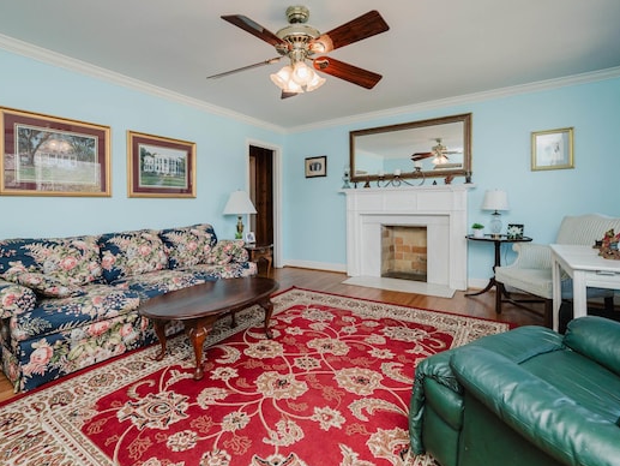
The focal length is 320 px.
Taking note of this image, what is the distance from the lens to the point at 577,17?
2518mm

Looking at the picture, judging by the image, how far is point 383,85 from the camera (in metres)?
3.77

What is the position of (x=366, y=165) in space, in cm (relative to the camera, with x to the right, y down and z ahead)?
(87, -107, 507)

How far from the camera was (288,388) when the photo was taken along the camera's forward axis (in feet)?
6.51

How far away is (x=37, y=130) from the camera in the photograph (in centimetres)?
272

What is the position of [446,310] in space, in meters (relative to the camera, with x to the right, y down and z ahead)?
(1.42, 0.81, 3.46)

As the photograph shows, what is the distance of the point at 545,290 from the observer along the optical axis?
275 cm

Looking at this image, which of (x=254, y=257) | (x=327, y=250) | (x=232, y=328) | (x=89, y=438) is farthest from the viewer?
(x=327, y=250)

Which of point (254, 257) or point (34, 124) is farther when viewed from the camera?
point (254, 257)

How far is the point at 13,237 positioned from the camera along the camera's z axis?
262cm

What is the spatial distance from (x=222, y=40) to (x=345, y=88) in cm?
166

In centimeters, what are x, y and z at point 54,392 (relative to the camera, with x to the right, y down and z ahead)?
(-157, 97, 189)

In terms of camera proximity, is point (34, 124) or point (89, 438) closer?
point (89, 438)

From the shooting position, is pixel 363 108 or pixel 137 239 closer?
pixel 137 239

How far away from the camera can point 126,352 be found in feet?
7.96

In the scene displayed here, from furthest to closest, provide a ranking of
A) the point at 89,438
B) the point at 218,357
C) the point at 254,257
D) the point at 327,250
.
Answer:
the point at 327,250, the point at 254,257, the point at 218,357, the point at 89,438

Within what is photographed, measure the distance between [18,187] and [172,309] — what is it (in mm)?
1905

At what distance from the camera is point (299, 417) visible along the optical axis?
1.72 m

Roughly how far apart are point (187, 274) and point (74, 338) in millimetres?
1066

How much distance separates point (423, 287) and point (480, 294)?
649 mm

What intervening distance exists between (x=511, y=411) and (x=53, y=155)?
3715 millimetres

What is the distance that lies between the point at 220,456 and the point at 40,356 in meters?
1.42

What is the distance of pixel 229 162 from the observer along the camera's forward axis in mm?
4718
